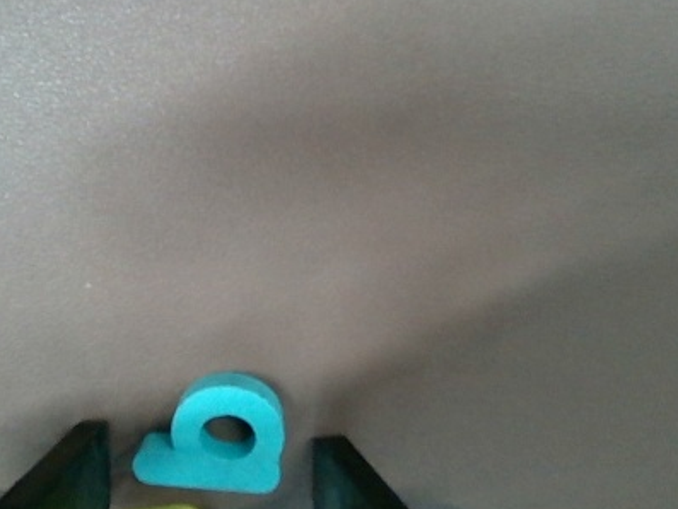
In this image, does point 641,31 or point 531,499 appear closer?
point 641,31

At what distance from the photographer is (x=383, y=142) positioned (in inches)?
5.34

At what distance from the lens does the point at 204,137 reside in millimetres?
133

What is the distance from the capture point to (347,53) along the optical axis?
131mm

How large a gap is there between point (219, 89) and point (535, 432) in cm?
10.1

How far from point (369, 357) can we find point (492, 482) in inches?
1.60

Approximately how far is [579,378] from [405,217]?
52 millimetres

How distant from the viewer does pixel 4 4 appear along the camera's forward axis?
12.4 centimetres

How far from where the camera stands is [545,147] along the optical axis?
0.453ft

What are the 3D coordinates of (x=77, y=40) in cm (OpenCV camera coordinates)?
(-5.3, -4.3, 12.7)

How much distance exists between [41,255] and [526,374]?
10.8 cm

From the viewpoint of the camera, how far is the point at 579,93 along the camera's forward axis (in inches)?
5.35

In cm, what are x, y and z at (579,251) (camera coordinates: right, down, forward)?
(4.9, -0.1, 14.4)

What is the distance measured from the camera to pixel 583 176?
0.140 m

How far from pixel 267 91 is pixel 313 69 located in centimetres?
1.0

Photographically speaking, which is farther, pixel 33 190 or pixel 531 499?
pixel 531 499

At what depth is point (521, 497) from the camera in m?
0.157

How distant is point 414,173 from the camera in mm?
138

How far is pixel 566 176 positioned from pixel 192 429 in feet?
0.307

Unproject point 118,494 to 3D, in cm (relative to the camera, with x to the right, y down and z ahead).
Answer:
(-5.1, 5.5, 15.1)
